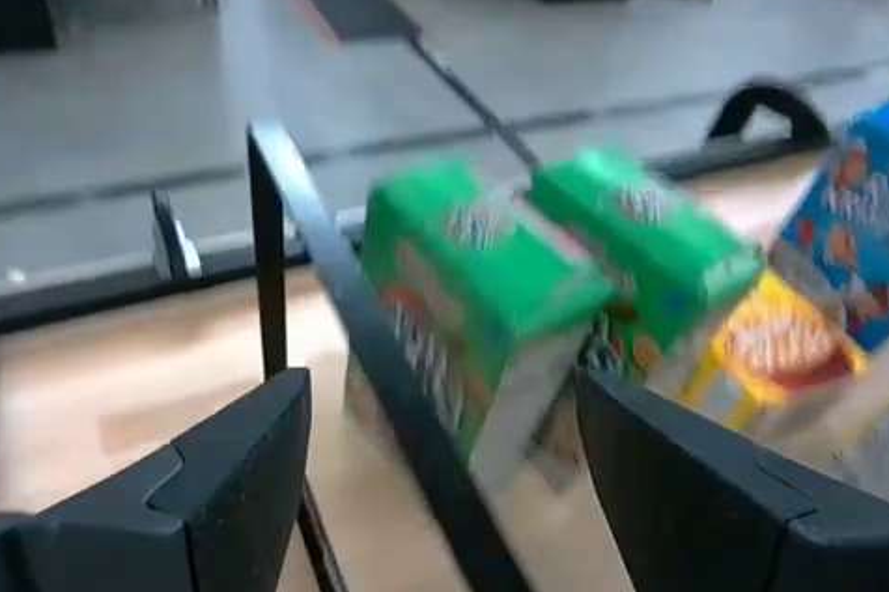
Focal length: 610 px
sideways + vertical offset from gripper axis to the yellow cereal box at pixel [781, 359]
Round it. Go 7 in right and 3 in down.
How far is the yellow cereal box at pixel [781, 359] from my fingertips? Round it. Close to 9 in.
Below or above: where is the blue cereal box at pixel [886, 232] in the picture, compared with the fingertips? The blue cereal box at pixel [886, 232] appears above the fingertips in the picture.
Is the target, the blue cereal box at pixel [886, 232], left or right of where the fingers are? Looks like right.
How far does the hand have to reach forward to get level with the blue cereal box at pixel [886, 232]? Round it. 8 in more.
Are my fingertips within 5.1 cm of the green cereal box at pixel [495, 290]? no
